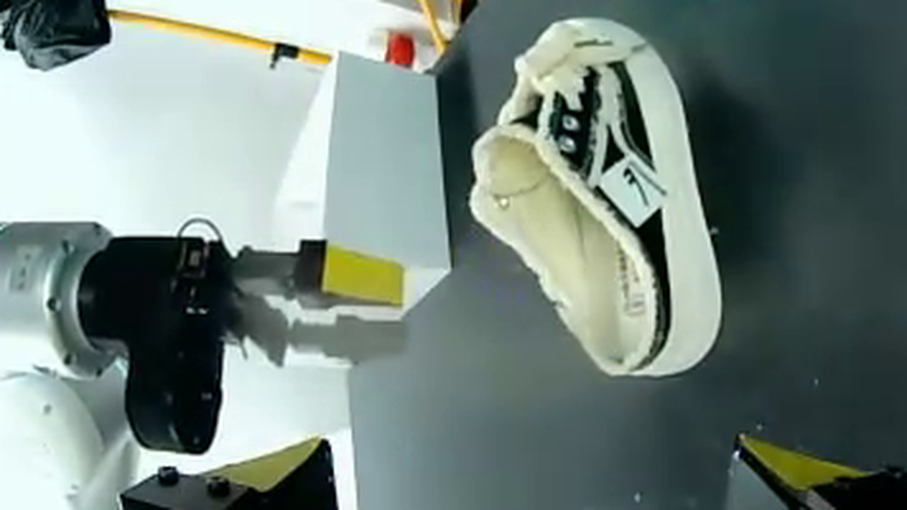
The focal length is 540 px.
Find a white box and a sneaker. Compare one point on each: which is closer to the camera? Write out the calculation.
White box: at (385, 189), depth: about 56.4 cm
Sneaker: at (602, 202), depth: about 27.4 cm
Compare the depths: 27.4 < 56.4
Closer: sneaker
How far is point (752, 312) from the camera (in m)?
0.27
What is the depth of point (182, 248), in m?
0.23
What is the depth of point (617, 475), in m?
0.33
